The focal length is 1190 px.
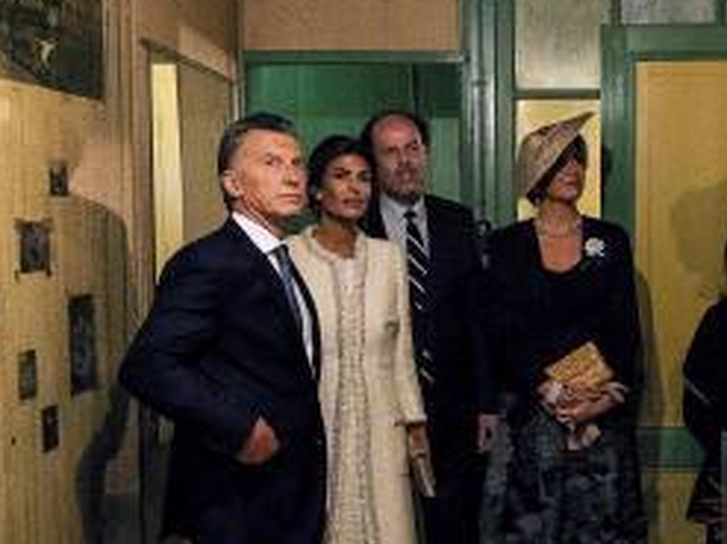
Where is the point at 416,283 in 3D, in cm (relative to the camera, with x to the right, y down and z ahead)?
(15, 3, 330)

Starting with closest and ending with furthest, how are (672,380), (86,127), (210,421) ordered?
(210,421)
(86,127)
(672,380)

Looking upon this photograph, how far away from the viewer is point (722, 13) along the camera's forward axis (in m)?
3.87

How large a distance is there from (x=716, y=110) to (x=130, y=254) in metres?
1.88

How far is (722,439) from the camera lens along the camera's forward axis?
2858mm

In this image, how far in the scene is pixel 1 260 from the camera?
2267mm

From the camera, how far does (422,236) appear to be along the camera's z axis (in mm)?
3315

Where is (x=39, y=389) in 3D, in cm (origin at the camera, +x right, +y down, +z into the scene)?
(-62, 23, 243)

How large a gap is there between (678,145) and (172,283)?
1968 mm

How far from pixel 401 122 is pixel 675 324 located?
118cm

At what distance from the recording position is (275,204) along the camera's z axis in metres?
2.44

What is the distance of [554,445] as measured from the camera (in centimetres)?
310

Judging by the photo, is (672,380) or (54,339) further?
(672,380)

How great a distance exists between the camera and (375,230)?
3.22m

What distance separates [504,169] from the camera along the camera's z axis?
13.1 ft

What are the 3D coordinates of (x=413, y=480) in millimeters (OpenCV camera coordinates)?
(138, 567, 3223)

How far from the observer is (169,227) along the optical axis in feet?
11.3

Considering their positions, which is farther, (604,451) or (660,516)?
(660,516)

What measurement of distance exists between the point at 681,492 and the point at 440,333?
1094 mm

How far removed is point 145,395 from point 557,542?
4.35 ft

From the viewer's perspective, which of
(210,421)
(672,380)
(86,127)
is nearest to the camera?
(210,421)

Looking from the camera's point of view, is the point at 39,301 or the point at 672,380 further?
the point at 672,380

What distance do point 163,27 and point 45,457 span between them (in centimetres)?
130
